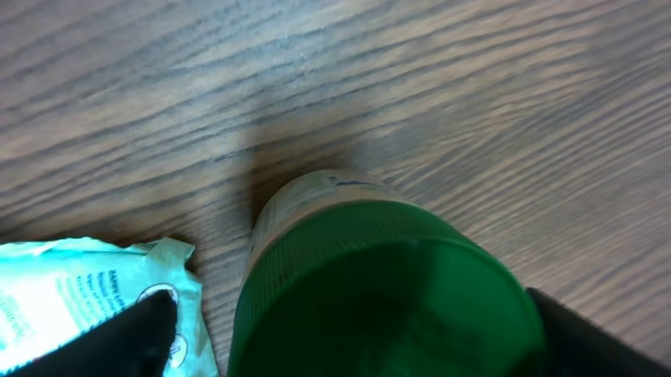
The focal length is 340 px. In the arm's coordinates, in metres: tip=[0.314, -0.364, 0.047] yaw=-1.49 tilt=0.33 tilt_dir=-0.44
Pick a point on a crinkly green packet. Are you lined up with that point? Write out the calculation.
Crinkly green packet: pixel (73, 279)
Where the gripper would land: (314, 246)
Error right in the picture ≈ -0.077 m
Error up in the picture ≈ 0.003 m
Picture right, in the arm's axes = (cos(yaw), sin(yaw)) = (cos(-1.49), sin(-1.49)) = (0.081, -0.997)
Picture up, in the arm's axes = (-sin(yaw), cos(yaw)) = (0.997, 0.081)
Move = error right × picture right + error up × picture up = -0.077 × (0.081, -0.997) + 0.003 × (0.997, 0.081) = (-0.003, 0.077) m
Goal = tip + move = (0.314, -0.364) + (-0.003, 0.077) = (0.311, -0.287) m
Distance to move = √((-0.003)² + 0.077²) = 0.077 m
Lined up (within 0.02 m)? 0.077 ≥ 0.02, so no
